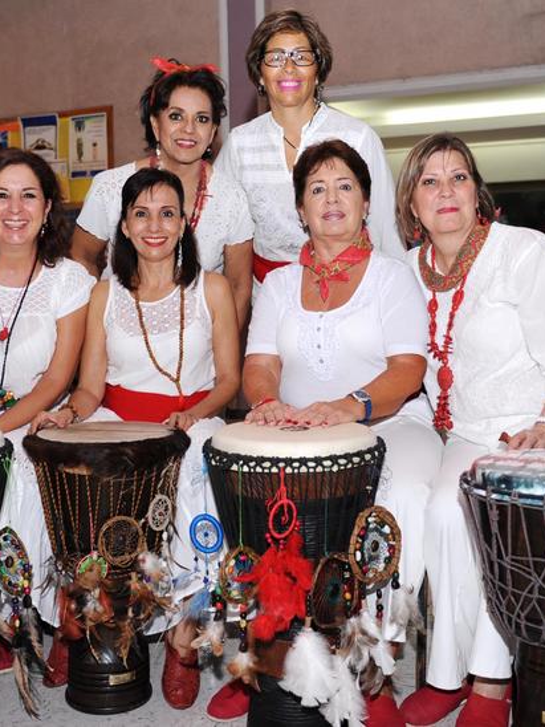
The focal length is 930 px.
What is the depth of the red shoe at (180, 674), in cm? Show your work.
Opposite edges: (191, 651), (183, 710)
Real span across the view ≈ 16.1 cm
Apparent span = √((191 − 183)² + (710 − 651)²) = 60 px
Depth = focal length × real span / apparent span = 930 × 16.1 / 60 = 249.6 cm
